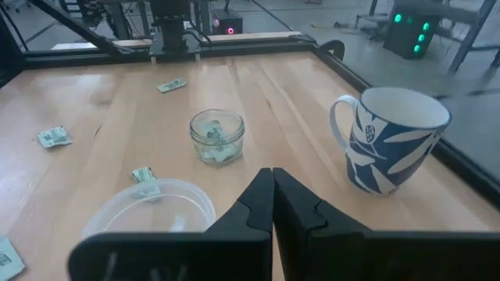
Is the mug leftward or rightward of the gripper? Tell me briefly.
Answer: Right for the mug.
